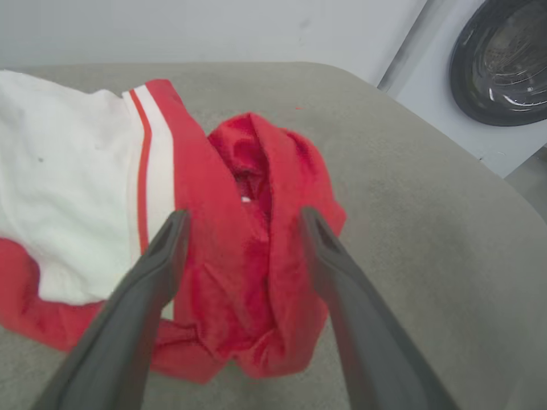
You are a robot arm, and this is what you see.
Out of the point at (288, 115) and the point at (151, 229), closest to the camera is the point at (151, 229).
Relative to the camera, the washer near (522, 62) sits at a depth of 773 mm.
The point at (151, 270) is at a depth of 76 mm.
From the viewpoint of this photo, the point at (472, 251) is 284 mm away.
